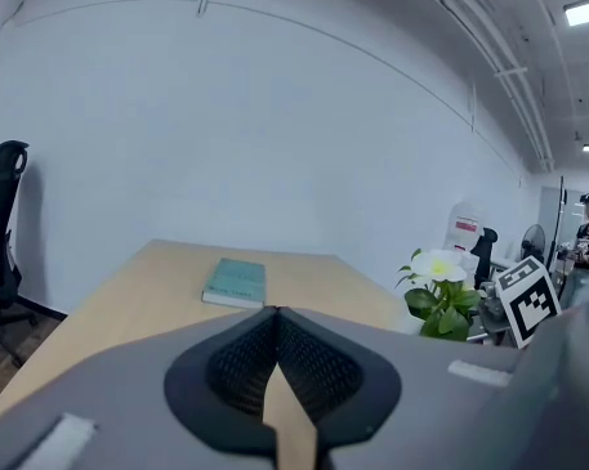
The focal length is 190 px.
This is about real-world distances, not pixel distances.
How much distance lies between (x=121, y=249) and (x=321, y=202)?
3.615ft

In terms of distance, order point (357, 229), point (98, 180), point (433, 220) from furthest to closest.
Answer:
point (433, 220) > point (357, 229) > point (98, 180)

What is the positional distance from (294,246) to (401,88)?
4.359 ft

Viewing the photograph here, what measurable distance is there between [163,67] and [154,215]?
758 mm

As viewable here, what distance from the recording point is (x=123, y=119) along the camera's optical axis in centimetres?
63.4

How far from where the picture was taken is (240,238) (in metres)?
0.971

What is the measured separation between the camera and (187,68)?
67.3cm

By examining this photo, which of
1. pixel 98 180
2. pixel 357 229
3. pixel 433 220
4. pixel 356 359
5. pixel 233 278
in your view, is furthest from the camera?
pixel 433 220

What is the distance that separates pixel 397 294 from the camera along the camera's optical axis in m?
1.523

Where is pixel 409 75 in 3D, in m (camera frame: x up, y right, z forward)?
(1.154, 0.888, 1.085)

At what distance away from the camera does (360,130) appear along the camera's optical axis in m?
1.049

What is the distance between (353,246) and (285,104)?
913 millimetres

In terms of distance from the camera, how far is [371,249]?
1.279 metres

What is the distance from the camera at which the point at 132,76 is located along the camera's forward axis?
58.3 centimetres

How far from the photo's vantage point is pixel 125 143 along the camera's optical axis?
673 mm

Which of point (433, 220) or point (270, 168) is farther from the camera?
point (433, 220)

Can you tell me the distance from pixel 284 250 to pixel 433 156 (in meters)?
1.371

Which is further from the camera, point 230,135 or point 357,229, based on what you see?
point 357,229

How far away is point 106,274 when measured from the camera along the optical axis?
780mm

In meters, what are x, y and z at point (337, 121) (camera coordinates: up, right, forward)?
(0.632, 0.251, 0.990)

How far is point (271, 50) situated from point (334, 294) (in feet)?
3.971

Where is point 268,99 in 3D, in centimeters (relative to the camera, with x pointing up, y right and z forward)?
(68.2, -11.8, 84.5)

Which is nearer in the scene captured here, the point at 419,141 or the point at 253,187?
the point at 253,187
